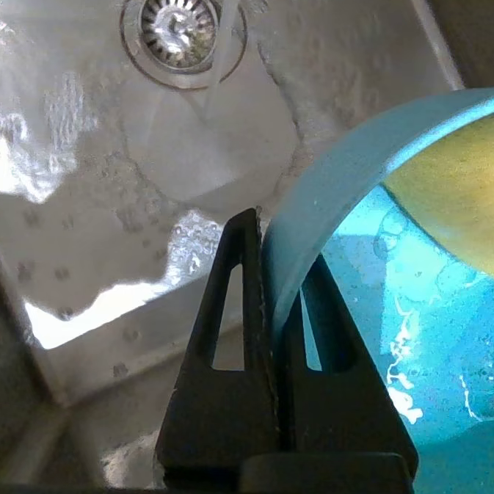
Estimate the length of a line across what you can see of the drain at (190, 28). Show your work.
True size ≈ 7.1 cm
Edge pixels: (142, 28), (216, 28)
Size in the image = 216 − 142 = 74 px
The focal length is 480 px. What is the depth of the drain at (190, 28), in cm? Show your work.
Depth = focal length × true size / size in the image = 480 × 7.1 / 74 = 46.1 cm
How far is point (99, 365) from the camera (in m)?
0.408
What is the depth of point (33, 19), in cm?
42.1
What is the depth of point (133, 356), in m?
0.414
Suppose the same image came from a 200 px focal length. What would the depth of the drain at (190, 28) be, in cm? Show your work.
Depth = focal length × true size / size in the image = 200 × 7.1 / 74 = 19.2 cm
